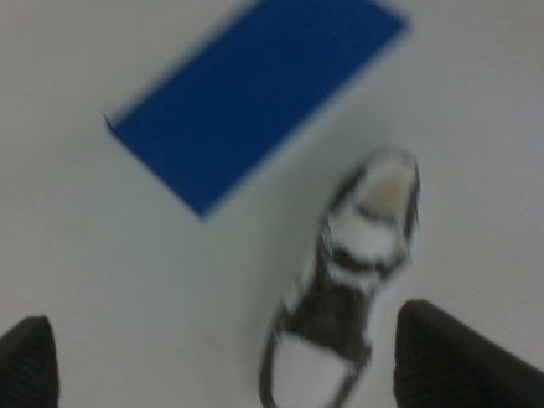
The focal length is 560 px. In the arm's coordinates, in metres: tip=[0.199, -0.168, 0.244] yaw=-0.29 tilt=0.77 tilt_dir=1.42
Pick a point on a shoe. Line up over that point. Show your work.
Shoe: pixel (347, 290)
Spot straight below the gripper: (279, 391)
Offset right in the picture ≈ 0.039 m
Offset up in the picture ≈ 0.045 m
Picture right, in the arm's axes = (cos(yaw), sin(yaw)) = (cos(-0.29), sin(-0.29)) = (0.958, -0.286)
Picture up, in the arm's axes = (-sin(yaw), cos(yaw)) = (0.286, 0.958)
Move = offset right · picture right + offset up · picture up = 0.039 · (0.958, -0.286) + 0.045 · (0.286, 0.958) = (0.050, 0.032) m
New position = tip + move = (0.199, -0.168) + (0.050, 0.032) = (0.249, -0.136) m
Distance to move = √(0.050² + 0.032²) = 0.059 m
Lined up already (within 0.02 m)? 0.059 ≥ 0.02, so no
